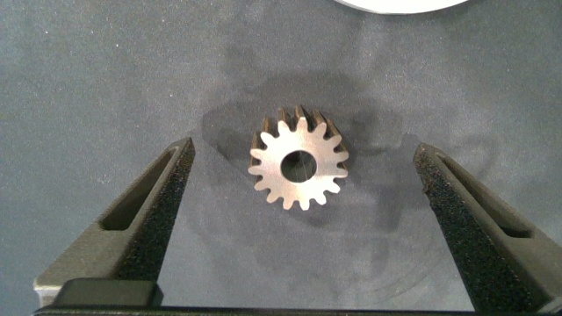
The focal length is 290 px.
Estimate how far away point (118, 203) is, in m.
0.084
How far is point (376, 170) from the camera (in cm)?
15.0
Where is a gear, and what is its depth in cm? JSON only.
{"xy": [282, 168], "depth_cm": 12.5}
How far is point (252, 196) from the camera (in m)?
0.154
